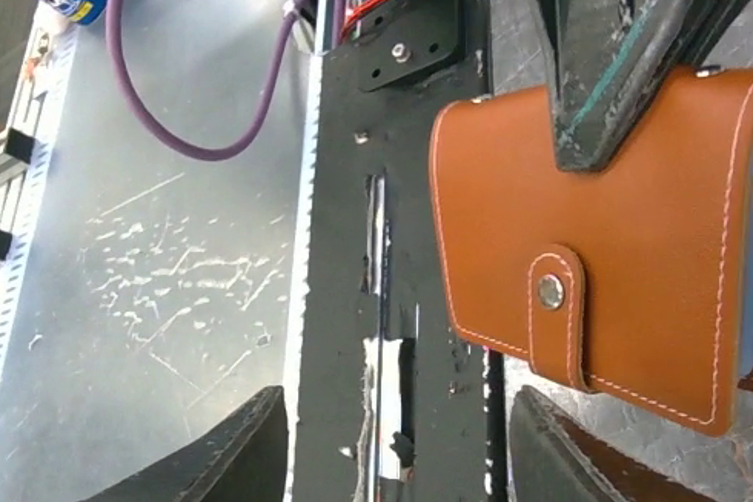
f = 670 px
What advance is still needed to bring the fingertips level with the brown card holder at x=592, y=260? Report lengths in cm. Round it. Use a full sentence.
Measured along the approach axis, the fingertips are short of the brown card holder by 4 cm.

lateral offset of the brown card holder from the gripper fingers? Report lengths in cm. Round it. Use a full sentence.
To line the gripper up with the brown card holder, it needs to move 5 cm to the right.

